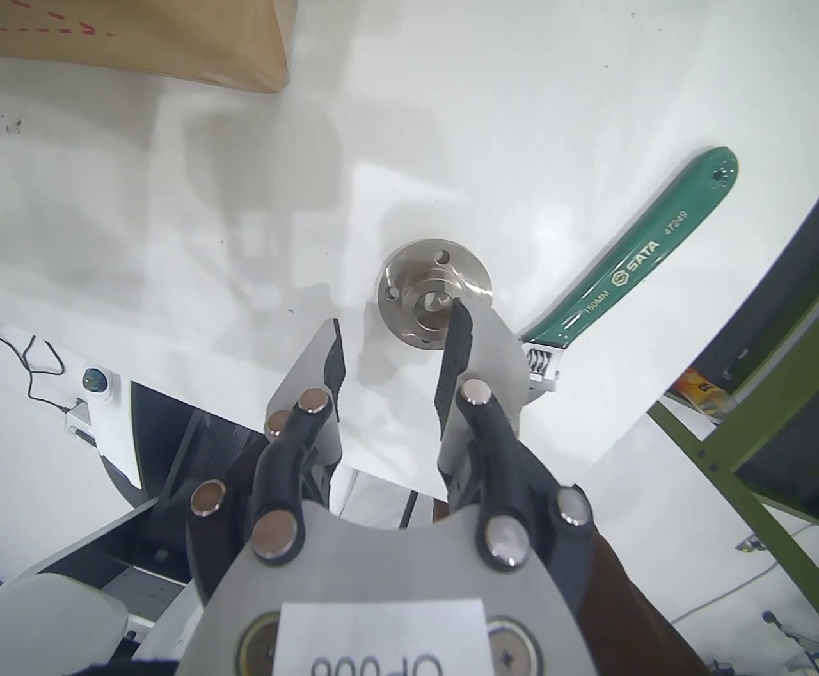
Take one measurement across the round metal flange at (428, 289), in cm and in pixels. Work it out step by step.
Real span ≈ 5.6 cm
Edges: (388, 328), (469, 251)
Apparent span = √((469 - 388)² + (328 - 251)²) = 112 px
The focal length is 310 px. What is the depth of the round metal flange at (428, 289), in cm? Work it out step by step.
Distance = focal length · real span / apparent span = 310 · 5.6 / 112 = 15.5 cm
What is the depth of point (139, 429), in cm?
60.0
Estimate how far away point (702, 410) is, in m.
0.602
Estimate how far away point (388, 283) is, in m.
0.153
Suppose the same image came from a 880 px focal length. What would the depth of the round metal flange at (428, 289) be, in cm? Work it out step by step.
Distance = focal length · real span / apparent span = 880 · 5.6 / 112 = 44.0 cm
